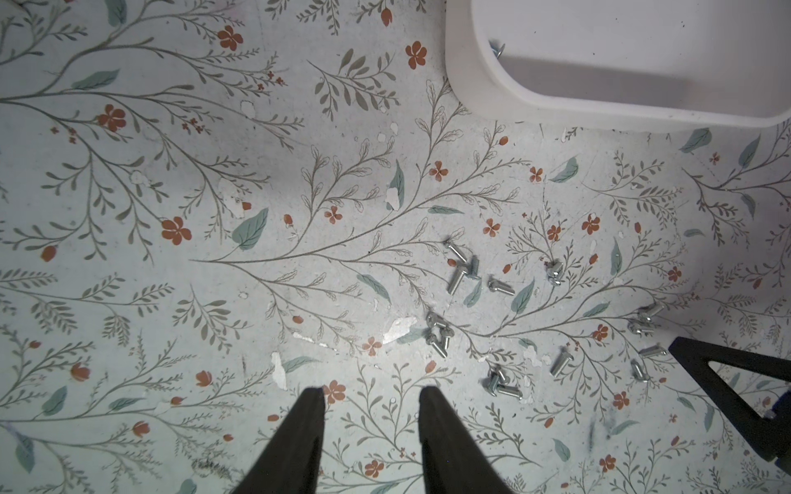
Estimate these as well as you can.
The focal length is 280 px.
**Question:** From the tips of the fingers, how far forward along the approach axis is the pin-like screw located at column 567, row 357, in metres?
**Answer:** 0.110 m

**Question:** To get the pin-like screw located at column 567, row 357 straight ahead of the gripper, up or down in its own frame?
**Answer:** down

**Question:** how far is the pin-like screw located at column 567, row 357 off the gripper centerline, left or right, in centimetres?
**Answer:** 16.3 cm to the right

